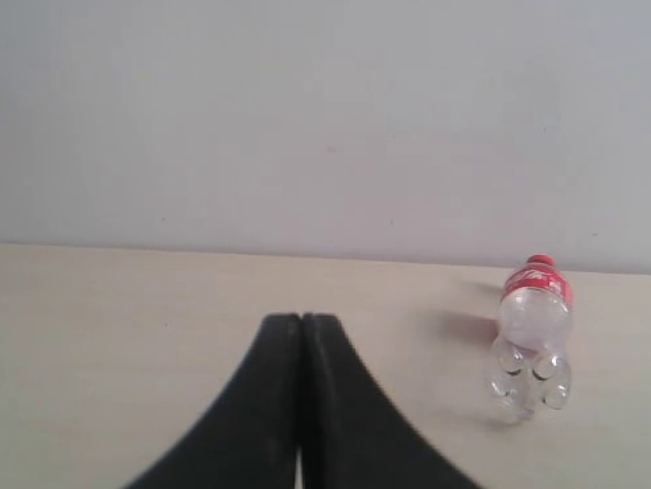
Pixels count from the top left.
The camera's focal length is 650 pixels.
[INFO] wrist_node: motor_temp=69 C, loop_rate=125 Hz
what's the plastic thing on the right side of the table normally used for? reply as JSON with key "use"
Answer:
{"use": "holding a drink"}
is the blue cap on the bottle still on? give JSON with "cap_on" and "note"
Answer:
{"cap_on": true, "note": "the cap is red, not blue"}
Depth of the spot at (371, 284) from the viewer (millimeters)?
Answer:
689 mm
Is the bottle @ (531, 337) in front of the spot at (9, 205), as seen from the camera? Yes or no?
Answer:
yes
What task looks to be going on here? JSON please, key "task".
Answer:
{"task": "probably reaching for or picking up the item on the table, though nothing is held yet"}
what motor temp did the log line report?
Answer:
69 C
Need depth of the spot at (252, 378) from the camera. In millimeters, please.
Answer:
92 mm
